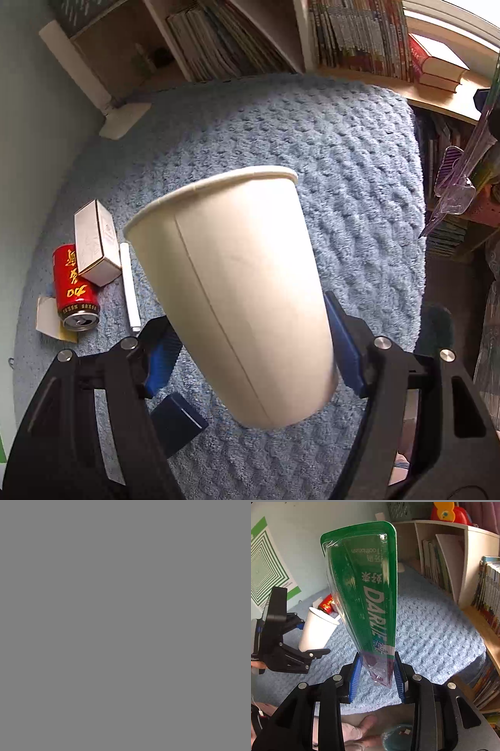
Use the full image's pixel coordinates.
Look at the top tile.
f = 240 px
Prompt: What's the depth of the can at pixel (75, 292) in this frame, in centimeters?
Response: 21.2

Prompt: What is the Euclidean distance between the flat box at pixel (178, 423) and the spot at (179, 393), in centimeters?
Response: 2.9

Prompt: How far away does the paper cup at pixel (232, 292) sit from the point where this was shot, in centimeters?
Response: 6.9

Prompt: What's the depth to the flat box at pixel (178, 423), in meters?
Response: 0.161

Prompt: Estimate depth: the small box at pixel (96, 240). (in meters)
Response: 0.224

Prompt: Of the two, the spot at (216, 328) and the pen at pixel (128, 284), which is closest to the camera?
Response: spot at (216, 328)

